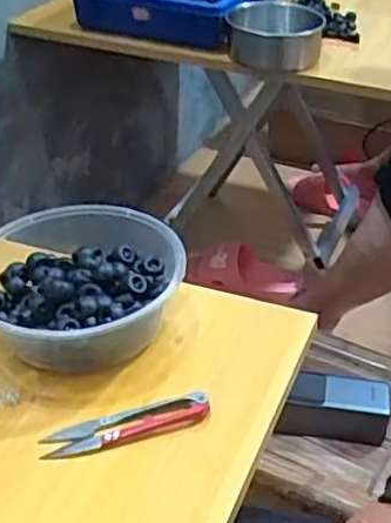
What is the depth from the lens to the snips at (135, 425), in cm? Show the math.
Edge pixels: (44, 455), (210, 408)
True size across the view ≈ 10.7 cm
Size in pixels = √((210 - 44)² + (455 - 408)²) = 173 px
Focal length ≈ 710 px
Distance = focal length · true size / size in pixels = 710 · 10.7 / 173 = 43.9 cm
